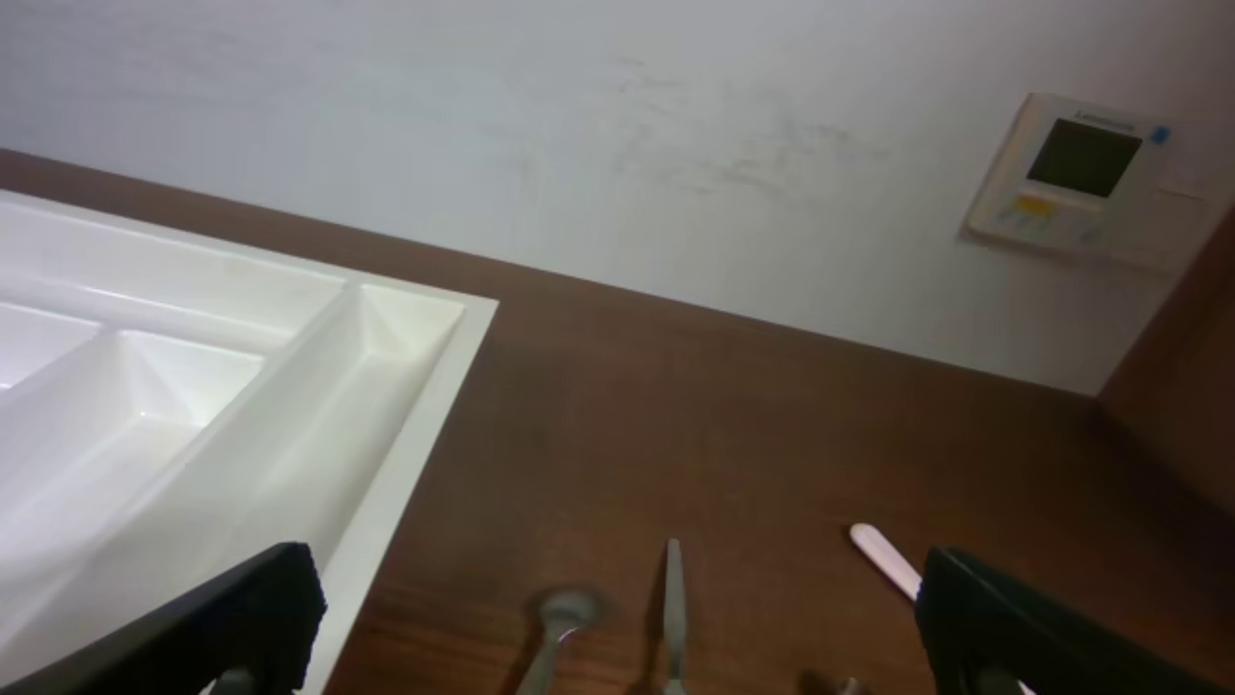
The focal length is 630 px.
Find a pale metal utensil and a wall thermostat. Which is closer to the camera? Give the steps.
Pale metal utensil: pixel (676, 585), depth ≈ 31.8 cm
Wall thermostat: pixel (1070, 186), depth ≈ 56.0 cm
Compare the depths: 31.8 < 56.0
Closer to the camera: pale metal utensil
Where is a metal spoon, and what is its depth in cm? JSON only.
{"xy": [572, 607], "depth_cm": 29.3}
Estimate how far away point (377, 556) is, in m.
0.230
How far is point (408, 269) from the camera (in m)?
0.565
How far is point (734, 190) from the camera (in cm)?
59.0
